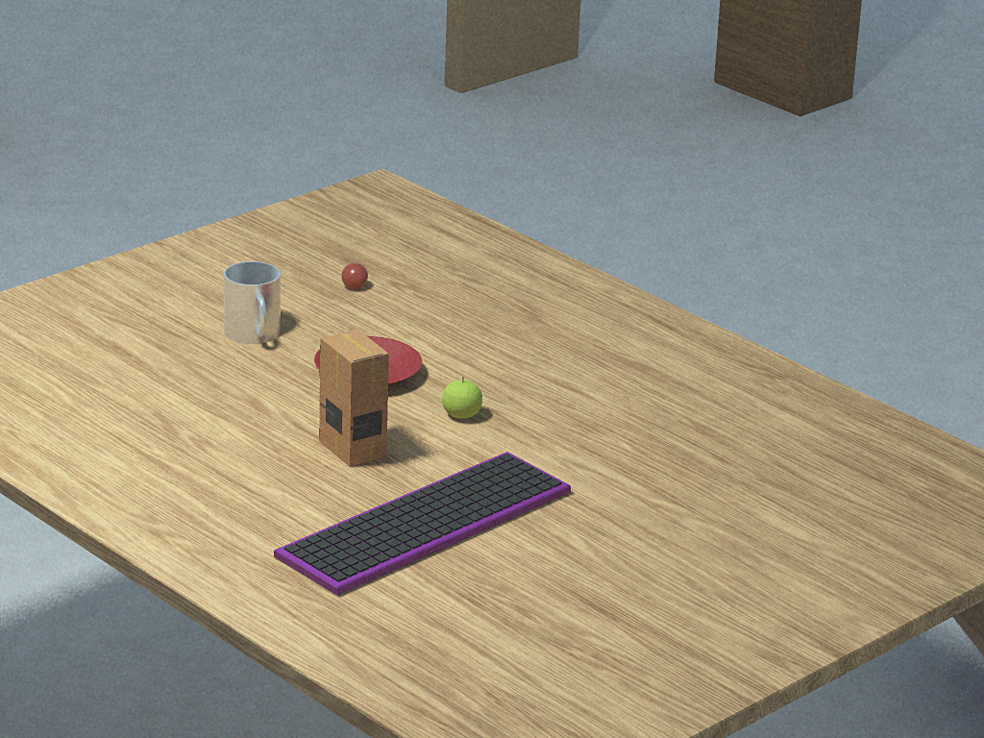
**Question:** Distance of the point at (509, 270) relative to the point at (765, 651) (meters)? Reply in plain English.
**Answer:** They're about 1.19 metres apart.

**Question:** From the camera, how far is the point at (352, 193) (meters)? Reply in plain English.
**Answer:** Looks like 5.07 metres.

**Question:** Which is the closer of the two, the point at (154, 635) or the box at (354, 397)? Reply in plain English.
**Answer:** Pretty sure it's the box at (354, 397).

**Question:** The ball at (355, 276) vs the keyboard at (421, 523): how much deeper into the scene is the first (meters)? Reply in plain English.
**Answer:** Roughly 0.67 metres.

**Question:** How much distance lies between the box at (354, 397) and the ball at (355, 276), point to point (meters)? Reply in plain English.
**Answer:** Somewhere around 0.58 metres.

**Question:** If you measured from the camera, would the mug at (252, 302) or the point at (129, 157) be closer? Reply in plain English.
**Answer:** The mug at (252, 302), I think.

